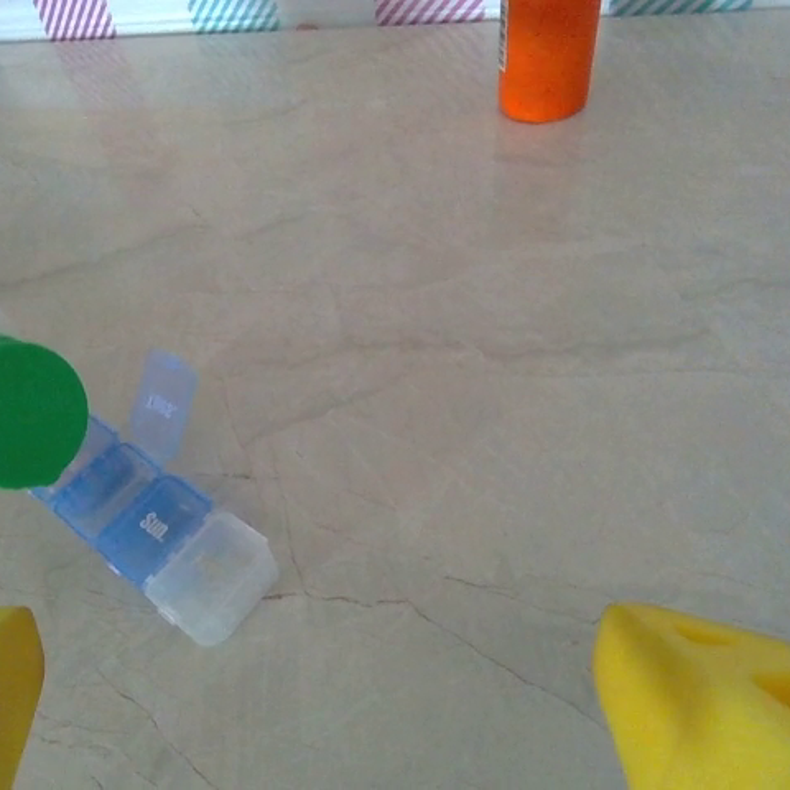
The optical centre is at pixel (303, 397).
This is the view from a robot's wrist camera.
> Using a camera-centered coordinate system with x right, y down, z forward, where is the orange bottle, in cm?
(13.5, -19.3, 35.5)
